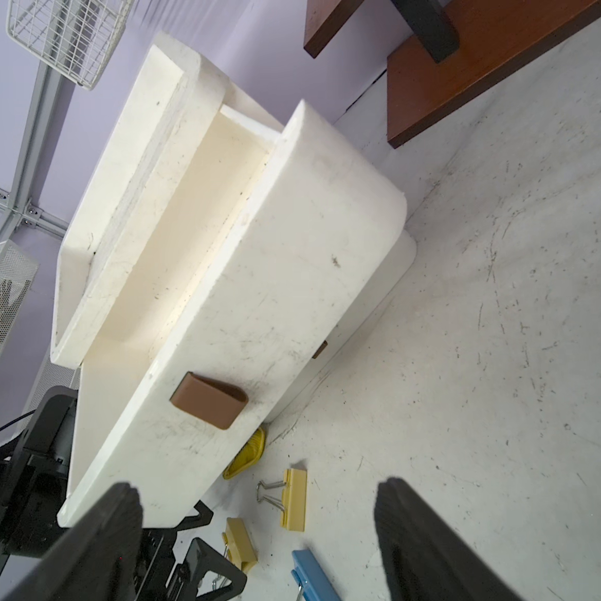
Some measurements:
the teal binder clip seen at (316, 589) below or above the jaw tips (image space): Below
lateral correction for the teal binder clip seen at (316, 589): Right
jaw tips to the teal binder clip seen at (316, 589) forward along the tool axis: 9.8 cm
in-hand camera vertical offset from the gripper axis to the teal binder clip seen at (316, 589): Down 24.6 cm
